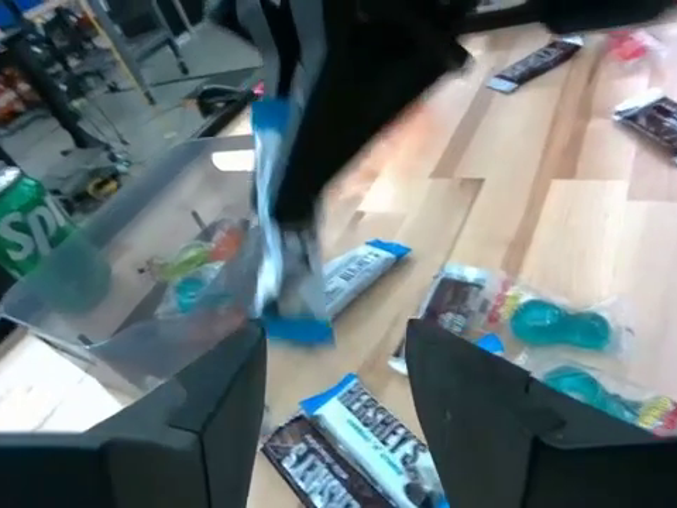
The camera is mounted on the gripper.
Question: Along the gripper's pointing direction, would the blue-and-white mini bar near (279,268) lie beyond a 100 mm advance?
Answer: no

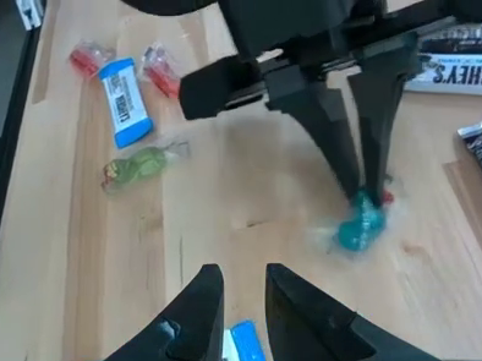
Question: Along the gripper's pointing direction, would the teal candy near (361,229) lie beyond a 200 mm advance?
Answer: no

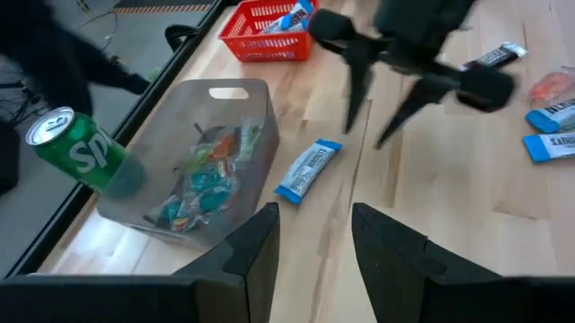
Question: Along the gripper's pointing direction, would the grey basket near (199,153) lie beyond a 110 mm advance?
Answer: yes

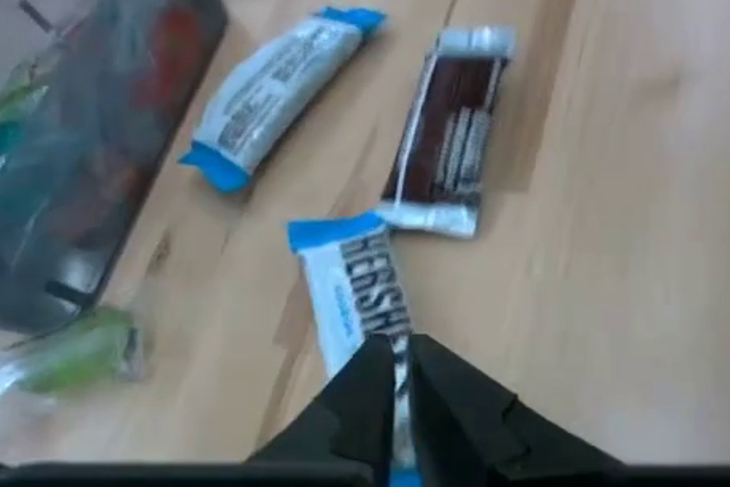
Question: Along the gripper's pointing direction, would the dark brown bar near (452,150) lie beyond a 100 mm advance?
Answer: no

